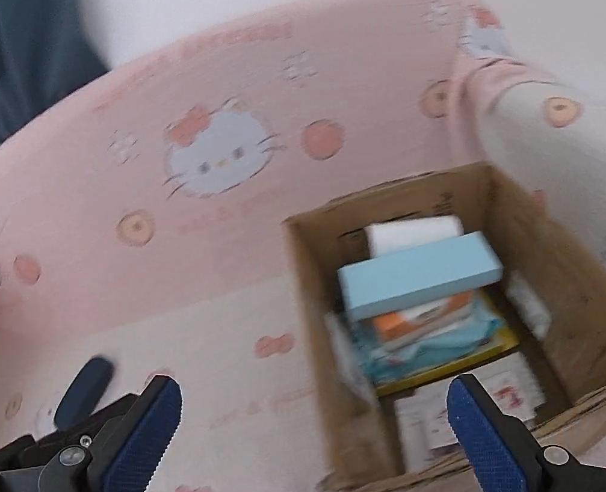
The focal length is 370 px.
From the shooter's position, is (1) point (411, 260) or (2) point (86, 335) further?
(2) point (86, 335)

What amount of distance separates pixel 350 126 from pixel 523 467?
0.588m

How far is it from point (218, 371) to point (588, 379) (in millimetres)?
468

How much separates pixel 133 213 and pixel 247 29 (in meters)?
0.360

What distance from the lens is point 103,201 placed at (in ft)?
1.897

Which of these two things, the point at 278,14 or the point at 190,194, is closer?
the point at 278,14

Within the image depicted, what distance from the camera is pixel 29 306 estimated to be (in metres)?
0.627

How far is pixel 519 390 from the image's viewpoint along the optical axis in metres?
0.325

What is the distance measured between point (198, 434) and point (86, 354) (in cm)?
33.6

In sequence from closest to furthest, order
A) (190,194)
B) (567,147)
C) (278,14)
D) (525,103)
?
(567,147) < (525,103) < (278,14) < (190,194)

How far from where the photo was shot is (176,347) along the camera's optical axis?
56.6 cm

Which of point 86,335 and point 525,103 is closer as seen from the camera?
point 525,103

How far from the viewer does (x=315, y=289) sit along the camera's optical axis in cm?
35.5

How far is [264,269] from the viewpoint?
640mm

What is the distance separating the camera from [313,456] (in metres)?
0.372

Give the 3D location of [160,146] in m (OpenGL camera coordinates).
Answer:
(-0.231, 0.165, -0.560)

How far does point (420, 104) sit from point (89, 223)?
0.618 m

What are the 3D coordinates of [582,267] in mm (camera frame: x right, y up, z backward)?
(234, -13, -245)

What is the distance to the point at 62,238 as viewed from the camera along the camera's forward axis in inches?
23.21

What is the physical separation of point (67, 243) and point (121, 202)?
14.5cm

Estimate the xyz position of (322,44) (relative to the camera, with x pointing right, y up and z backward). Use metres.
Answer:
(0.030, 0.326, -0.533)

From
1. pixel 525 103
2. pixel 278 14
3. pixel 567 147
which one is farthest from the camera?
pixel 278 14

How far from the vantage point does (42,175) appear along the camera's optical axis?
1.757 ft
